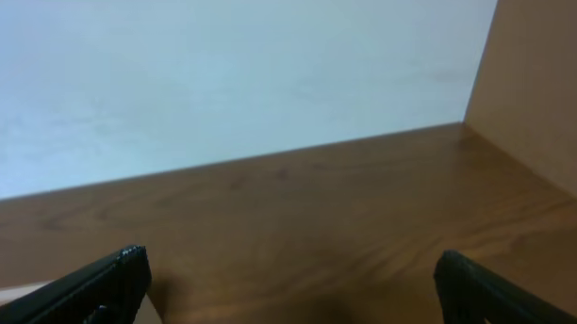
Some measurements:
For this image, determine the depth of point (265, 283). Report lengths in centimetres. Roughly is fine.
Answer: 41 centimetres.
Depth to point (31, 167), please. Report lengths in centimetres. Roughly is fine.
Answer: 58 centimetres.
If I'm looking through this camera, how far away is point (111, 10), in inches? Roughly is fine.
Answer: 19 inches.
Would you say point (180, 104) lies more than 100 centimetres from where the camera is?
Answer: Nope.
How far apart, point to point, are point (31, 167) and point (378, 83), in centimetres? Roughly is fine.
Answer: 70 centimetres.
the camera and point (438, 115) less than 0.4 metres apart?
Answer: Nope.
